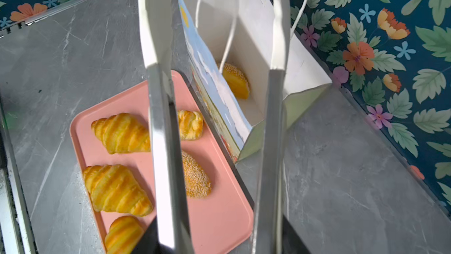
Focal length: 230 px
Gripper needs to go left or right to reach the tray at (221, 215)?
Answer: Right, judging by the image.
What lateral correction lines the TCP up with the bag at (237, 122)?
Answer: 0.028 m right, roughly.
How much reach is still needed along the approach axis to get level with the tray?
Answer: About 0.235 m, forward only.
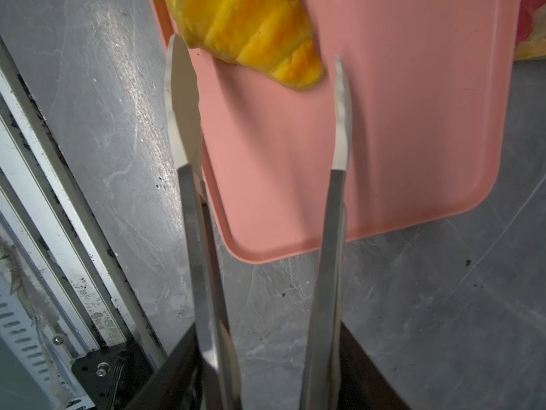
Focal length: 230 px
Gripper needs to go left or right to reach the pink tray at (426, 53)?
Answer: Right, judging by the image.
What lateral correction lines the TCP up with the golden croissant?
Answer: 0.004 m left, roughly.
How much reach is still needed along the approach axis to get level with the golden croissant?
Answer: About 0.110 m, forward only.
